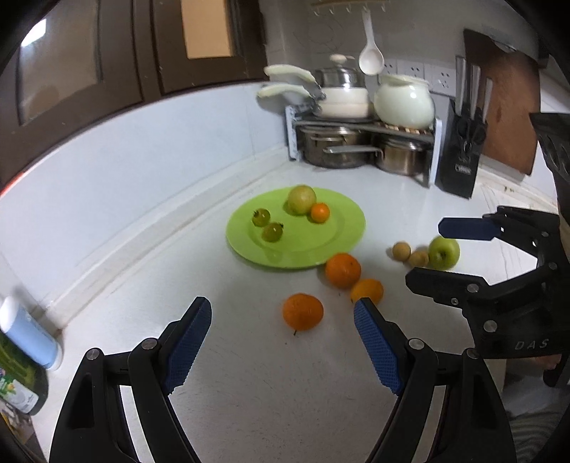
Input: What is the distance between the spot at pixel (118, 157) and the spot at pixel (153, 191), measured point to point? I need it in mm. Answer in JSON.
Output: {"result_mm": 95}
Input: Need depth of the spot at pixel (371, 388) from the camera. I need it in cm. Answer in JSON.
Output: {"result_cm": 15.5}
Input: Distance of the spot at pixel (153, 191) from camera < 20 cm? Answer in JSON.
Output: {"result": false}
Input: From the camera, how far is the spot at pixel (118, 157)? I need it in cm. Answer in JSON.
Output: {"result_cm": 26.3}
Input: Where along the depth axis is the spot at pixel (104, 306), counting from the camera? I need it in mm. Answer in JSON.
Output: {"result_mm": 252}
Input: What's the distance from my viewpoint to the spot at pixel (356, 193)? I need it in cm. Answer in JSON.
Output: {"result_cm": 43.0}
